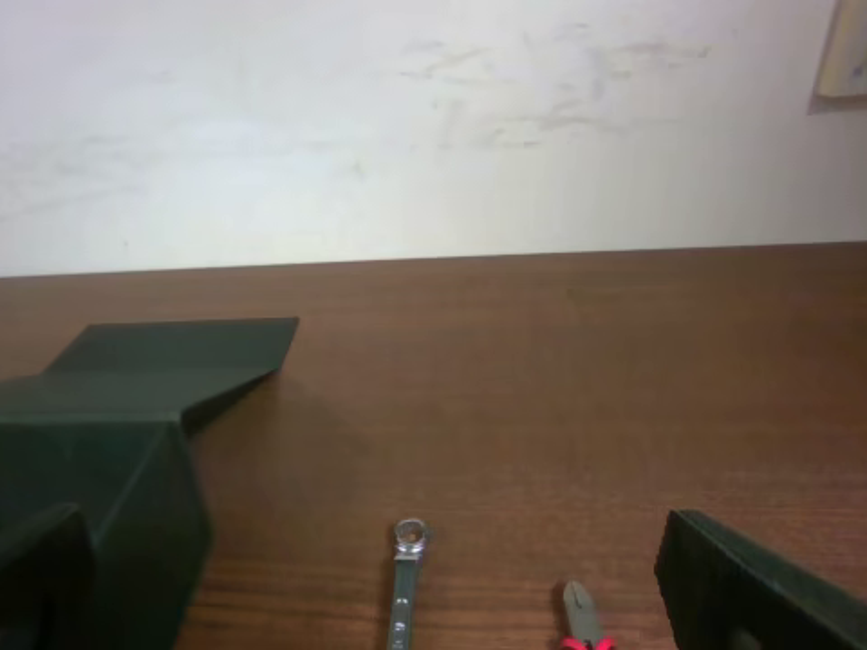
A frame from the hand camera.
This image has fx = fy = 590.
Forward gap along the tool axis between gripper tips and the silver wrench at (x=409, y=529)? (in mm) 181 millimeters or so.
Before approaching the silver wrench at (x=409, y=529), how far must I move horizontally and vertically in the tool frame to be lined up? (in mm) Go 19 millimeters to the right and 173 millimeters down.
